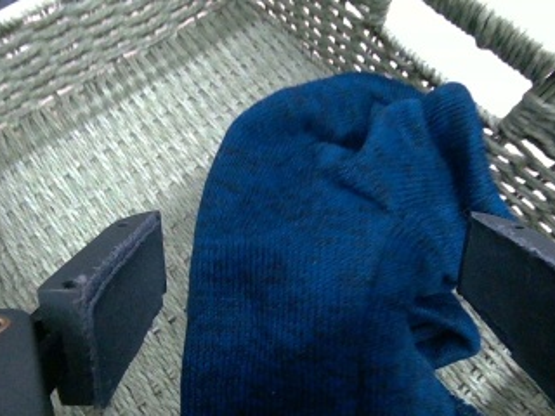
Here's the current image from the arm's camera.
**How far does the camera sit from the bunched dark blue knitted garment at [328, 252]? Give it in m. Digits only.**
0.121

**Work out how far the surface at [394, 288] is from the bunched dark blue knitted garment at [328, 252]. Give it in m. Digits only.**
0.024

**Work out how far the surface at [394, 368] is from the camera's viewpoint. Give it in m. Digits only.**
0.112

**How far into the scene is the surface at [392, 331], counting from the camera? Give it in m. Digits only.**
0.115

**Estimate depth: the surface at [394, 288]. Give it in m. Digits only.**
0.119

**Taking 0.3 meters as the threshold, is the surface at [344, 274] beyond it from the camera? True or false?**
false

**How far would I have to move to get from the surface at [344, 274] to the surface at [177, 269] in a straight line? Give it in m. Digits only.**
0.140

